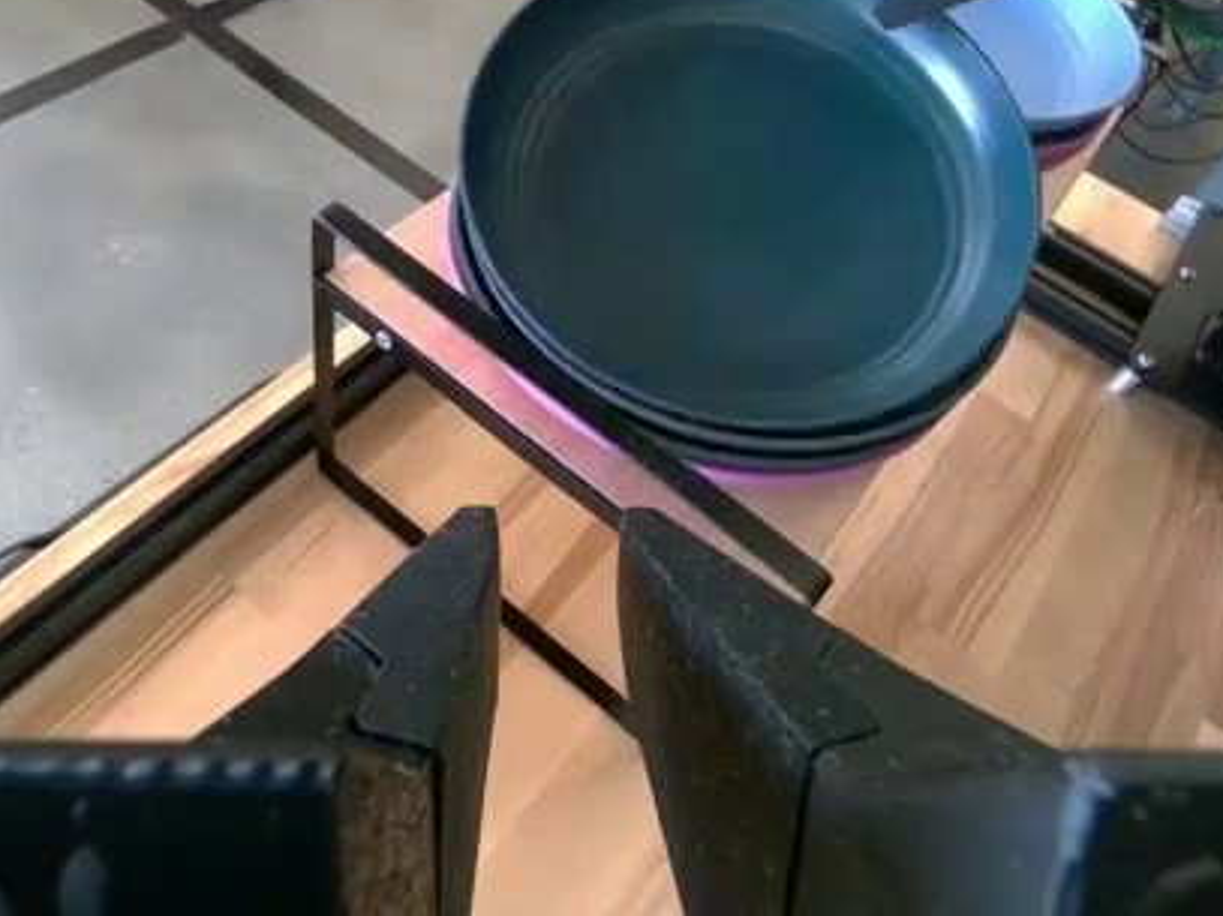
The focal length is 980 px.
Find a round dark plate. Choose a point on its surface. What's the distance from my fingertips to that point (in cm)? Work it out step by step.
Where the fingertips would meet: at (571, 553), depth ≈ 11.0 cm
Round dark plate: at (752, 160), depth ≈ 36.9 cm
Ahead = object depth − fingertip depth = 36.9 − 11.0 = 25.9 cm
Right of the fingertips ≈ 9.3 cm
Down from the fingertips ≈ -10.4 cm
Straight-line distance = √(ahead² + right² + down²) = √(25.9² + 9.3² + (-10.4)²) = 29.4 cm
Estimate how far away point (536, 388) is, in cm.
30.7
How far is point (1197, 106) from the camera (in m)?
2.477
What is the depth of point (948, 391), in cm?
31.0
